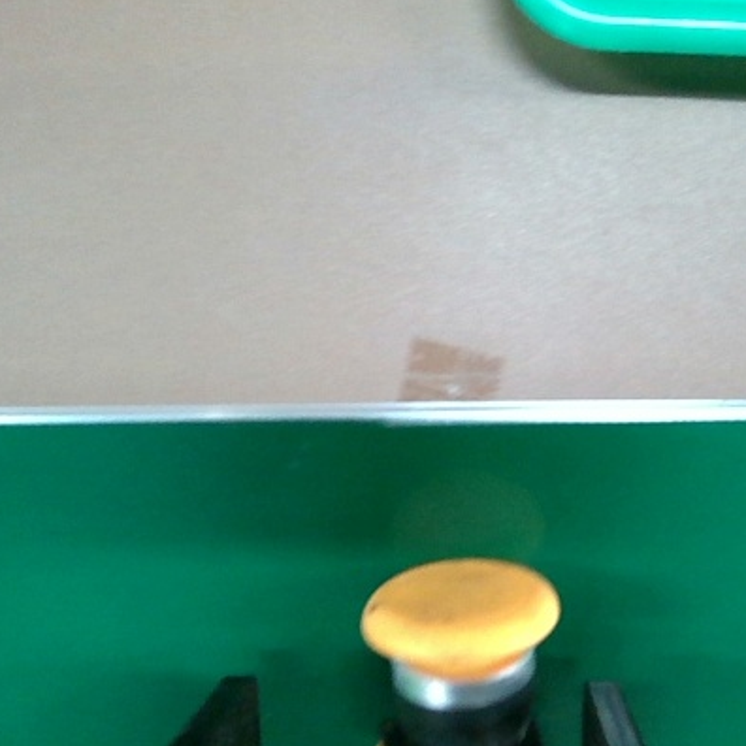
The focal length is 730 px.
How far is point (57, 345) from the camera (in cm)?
22.6
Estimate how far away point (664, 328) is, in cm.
22.1
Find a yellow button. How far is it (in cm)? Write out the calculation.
Pixel: (462, 618)
Edges: (362, 620), (556, 620)
Size in pixels = 556 - 362 = 194 px
True size ≈ 3.8 cm
Distance = focal length × true size / size in pixels = 730 × 3.8 / 194 = 14.3 cm
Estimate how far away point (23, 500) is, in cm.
15.7
